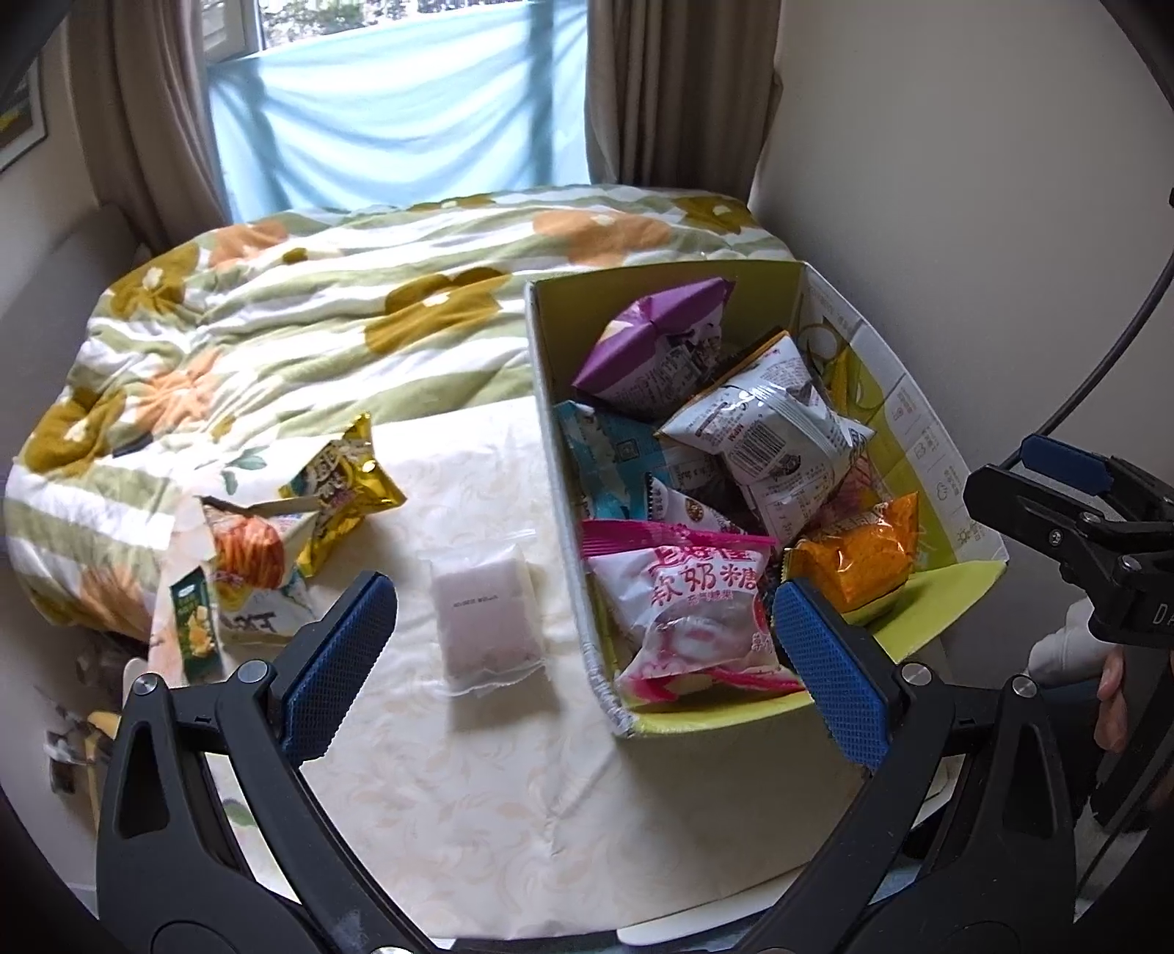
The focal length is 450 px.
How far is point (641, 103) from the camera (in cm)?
101.9
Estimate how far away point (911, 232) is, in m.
0.675
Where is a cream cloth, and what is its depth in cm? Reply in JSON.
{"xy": [499, 813], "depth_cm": 21.3}
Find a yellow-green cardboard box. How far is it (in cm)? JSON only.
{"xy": [870, 385], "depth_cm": 29.9}
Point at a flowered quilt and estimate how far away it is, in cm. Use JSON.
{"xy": [254, 336], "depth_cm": 76.1}
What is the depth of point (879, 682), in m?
0.062
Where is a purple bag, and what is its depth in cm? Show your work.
Location: (658, 349)
Opposite edges: (620, 411), (698, 282)
Size in pixels = √((698 − 620)² + (411 − 282)²) = 151 px
Physical size ≈ 9.9 cm
Distance from the camera = focal length × physical size / size in pixels = 450 × 9.9 / 151 = 29.5 cm
